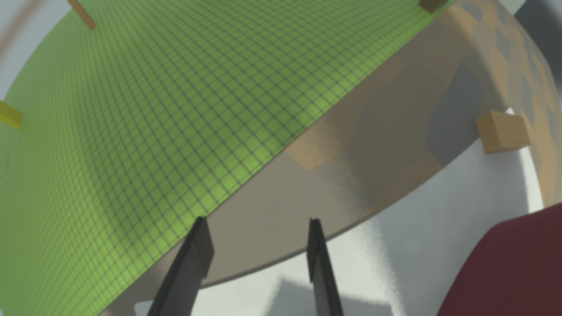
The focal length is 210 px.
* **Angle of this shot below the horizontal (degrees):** 75 deg
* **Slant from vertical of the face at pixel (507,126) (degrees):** 90 deg
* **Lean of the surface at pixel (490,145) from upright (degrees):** 0 deg
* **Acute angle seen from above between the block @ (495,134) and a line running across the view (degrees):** 4 deg
